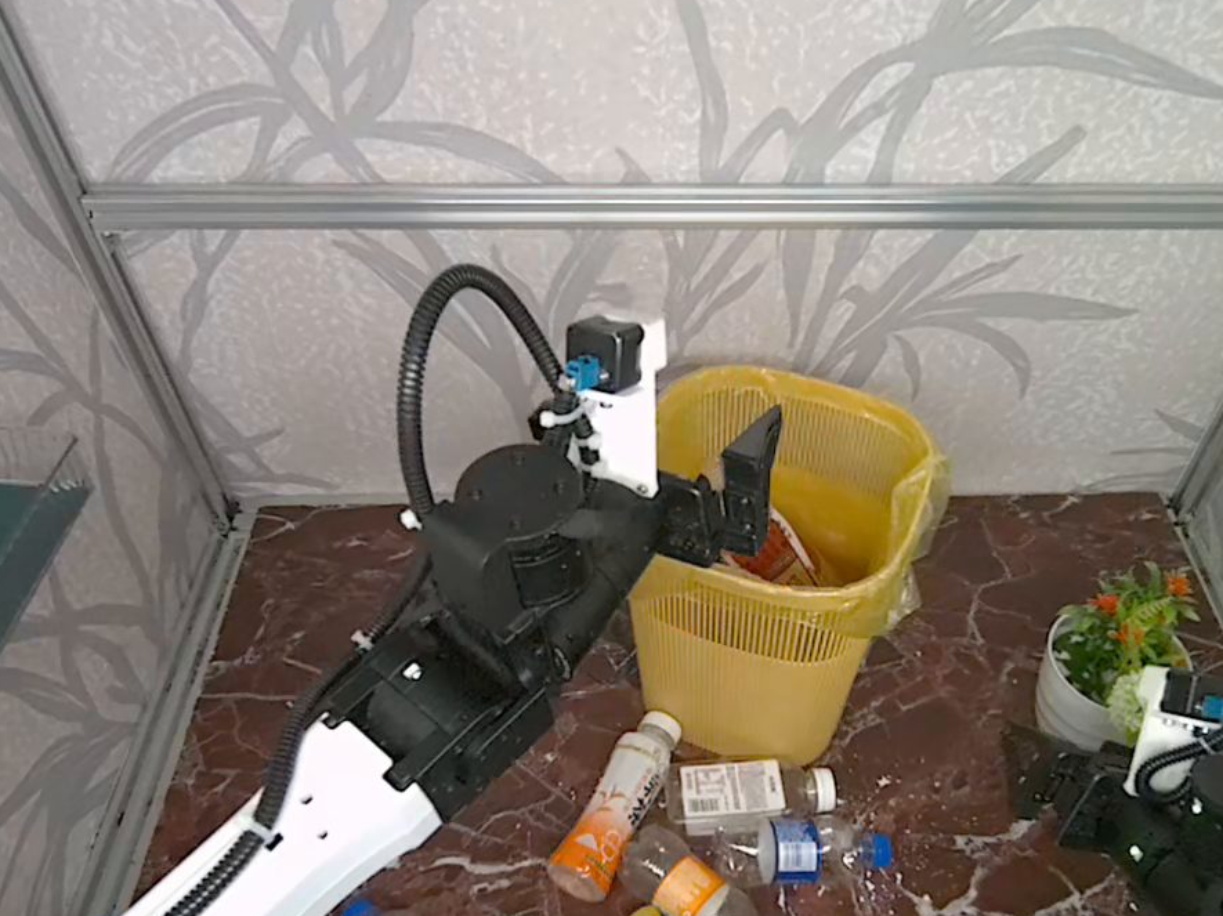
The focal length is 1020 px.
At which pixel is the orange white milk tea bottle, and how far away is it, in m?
(583, 864), 0.877 m
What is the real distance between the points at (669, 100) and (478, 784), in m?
0.69
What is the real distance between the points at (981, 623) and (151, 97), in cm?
95.6
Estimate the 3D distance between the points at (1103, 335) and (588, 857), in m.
0.78
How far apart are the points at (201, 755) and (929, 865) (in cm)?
71.7
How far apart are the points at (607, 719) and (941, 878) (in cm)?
35.6
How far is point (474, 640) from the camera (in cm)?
49.3
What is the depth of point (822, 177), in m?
0.96
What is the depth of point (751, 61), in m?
0.89
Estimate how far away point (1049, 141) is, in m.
0.94
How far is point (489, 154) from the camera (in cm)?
93.9
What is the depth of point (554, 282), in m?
1.05
